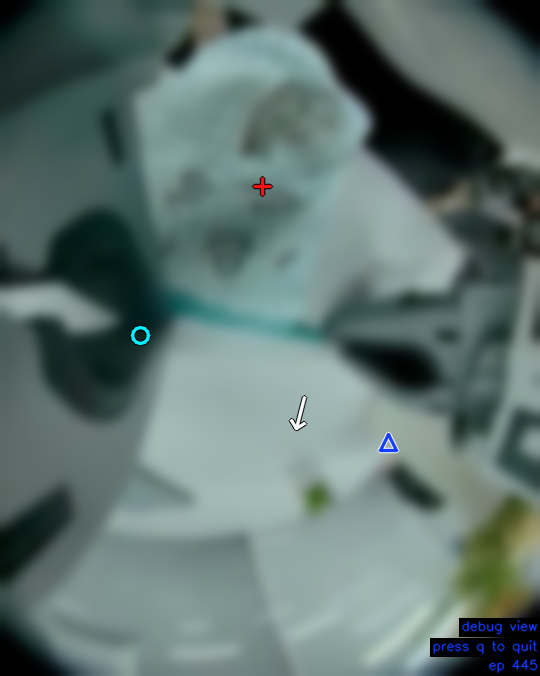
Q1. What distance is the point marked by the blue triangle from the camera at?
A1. 8.6 inches

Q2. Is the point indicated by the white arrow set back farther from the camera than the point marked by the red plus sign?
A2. yes

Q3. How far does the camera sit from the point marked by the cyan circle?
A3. 2.5 inches

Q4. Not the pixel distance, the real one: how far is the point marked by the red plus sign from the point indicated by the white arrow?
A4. 9.5 inches

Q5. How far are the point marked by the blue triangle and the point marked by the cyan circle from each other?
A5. 12.6 inches

